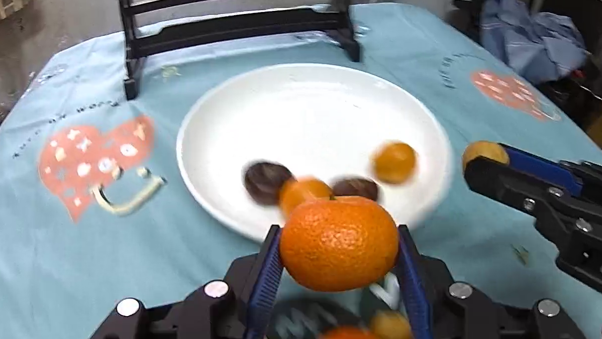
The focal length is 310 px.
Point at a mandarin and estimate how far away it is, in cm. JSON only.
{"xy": [339, 245], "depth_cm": 10.1}
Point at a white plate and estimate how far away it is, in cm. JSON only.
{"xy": [218, 117], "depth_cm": 30.4}
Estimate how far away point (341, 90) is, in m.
0.373
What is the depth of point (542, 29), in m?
0.975
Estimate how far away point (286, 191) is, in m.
0.219
